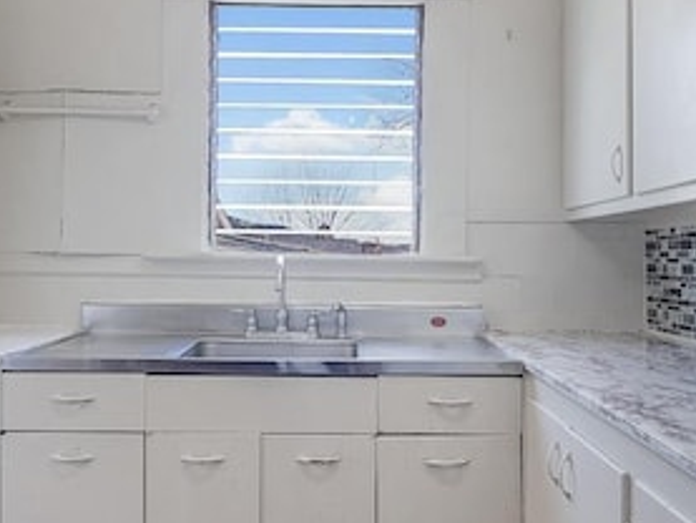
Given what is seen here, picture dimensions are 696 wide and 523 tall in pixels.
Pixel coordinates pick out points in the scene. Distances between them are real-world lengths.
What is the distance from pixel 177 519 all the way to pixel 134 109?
4.47ft

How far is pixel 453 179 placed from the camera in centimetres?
281

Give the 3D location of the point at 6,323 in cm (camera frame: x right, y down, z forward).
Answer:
(-115, 21, 280)

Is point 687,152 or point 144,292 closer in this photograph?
point 687,152

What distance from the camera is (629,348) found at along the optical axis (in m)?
2.36

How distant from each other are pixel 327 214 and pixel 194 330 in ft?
1.94

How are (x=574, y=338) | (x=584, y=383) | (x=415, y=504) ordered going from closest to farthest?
1. (x=584, y=383)
2. (x=415, y=504)
3. (x=574, y=338)

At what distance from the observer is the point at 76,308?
9.20ft

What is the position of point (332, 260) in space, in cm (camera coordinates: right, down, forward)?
(-5, 0, 280)

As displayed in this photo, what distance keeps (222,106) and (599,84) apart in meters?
1.24

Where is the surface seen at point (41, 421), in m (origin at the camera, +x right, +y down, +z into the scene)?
(-0.80, 0.41, 2.16)

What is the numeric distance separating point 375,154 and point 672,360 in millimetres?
1208

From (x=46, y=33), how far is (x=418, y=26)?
1.25 meters

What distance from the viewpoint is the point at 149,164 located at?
111 inches

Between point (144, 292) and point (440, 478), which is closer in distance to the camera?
point (440, 478)

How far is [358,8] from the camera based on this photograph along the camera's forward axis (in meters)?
2.83

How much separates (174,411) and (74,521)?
0.38 metres

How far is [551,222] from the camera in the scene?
2828 millimetres

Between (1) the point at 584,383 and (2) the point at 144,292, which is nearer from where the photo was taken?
(1) the point at 584,383

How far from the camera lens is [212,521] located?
7.13 ft

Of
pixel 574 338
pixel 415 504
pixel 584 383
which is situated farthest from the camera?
pixel 574 338

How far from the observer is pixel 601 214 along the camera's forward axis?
2.38 meters

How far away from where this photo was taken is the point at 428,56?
281 centimetres
